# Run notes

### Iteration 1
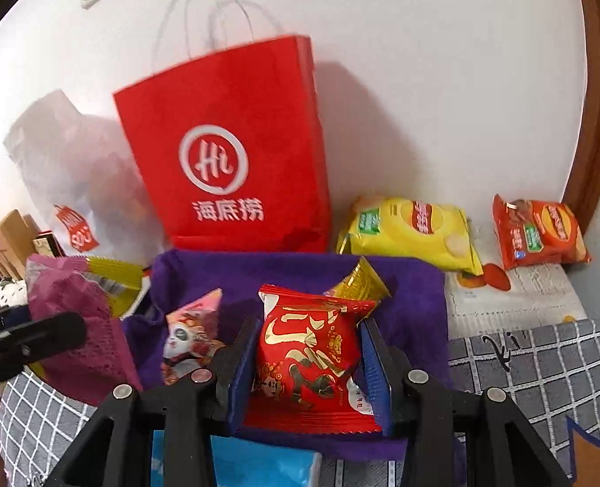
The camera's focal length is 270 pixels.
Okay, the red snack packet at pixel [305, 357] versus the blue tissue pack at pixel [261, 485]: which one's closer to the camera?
The red snack packet is closest.

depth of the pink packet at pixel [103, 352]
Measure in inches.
Depth: 4.3 in.

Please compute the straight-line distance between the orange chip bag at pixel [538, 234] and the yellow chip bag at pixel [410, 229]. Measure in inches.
roughly 8.4 in


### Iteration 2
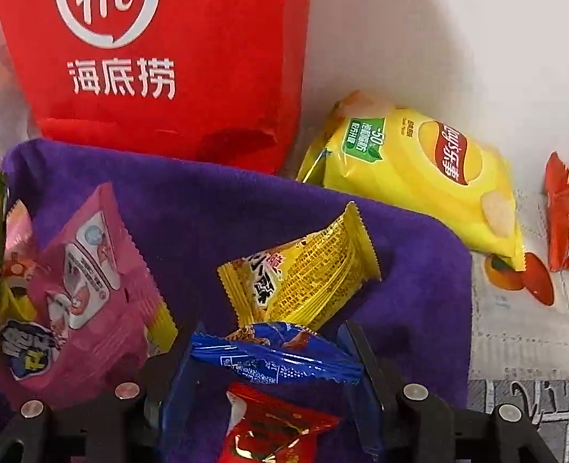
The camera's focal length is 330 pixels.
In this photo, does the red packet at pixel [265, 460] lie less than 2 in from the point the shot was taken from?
no

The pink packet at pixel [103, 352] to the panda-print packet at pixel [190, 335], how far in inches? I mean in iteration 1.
Roughly 4.6 in.

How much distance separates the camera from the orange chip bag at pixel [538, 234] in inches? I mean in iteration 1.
Roughly 11.1 in from the viewpoint.

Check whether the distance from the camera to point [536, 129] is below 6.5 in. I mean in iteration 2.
no

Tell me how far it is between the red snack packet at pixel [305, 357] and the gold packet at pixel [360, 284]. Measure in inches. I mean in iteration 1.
6.5 in or so.

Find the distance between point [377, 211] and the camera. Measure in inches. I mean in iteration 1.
Around 13.5 in.

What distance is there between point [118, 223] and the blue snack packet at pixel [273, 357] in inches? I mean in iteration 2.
~3.2 in

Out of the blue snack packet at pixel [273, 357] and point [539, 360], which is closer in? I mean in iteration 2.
The blue snack packet at pixel [273, 357] is in front.

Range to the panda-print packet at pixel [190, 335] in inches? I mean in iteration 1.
8.8 in, roughly.

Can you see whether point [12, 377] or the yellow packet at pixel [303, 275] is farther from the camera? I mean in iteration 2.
The more distant is the yellow packet at pixel [303, 275].

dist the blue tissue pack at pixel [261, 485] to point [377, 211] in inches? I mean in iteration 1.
Best guess: 12.7 in.

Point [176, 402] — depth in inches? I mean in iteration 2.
Estimated at 2.9 in.

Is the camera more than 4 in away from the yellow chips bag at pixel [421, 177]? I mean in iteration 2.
yes

